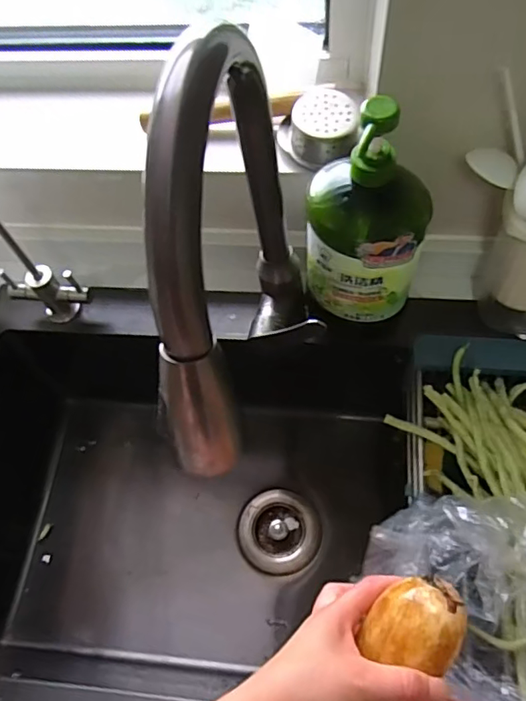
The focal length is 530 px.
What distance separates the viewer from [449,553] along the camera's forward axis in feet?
1.49

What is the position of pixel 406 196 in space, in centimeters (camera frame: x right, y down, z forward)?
(12.4, -13.3, 46.0)

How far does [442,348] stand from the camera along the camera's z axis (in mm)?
604

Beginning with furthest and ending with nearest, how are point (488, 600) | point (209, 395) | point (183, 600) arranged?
point (183, 600), point (488, 600), point (209, 395)

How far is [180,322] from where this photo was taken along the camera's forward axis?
0.27 meters

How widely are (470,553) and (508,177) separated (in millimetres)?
329

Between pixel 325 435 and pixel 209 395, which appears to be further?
pixel 325 435

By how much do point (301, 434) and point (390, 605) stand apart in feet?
2.01

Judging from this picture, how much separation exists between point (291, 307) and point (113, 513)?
0.66 m

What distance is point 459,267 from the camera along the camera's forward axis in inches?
24.64

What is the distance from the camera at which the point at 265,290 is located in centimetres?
56.3

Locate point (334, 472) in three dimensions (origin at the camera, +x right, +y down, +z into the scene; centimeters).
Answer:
(13.3, 22.8, 99.3)

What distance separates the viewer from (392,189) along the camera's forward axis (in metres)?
0.46

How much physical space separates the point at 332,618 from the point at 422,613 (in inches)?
2.41

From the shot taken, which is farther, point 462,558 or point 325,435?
point 325,435

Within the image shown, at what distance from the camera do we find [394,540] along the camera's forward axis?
44.8cm

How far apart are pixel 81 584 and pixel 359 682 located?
2.444 feet

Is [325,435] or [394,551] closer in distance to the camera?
[394,551]

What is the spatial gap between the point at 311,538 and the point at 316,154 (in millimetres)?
484

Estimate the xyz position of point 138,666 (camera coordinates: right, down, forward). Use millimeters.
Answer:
(-147, 373, 630)

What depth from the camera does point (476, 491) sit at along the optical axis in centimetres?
53.7

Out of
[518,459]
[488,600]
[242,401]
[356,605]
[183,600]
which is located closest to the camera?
[356,605]

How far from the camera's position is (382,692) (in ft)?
1.06
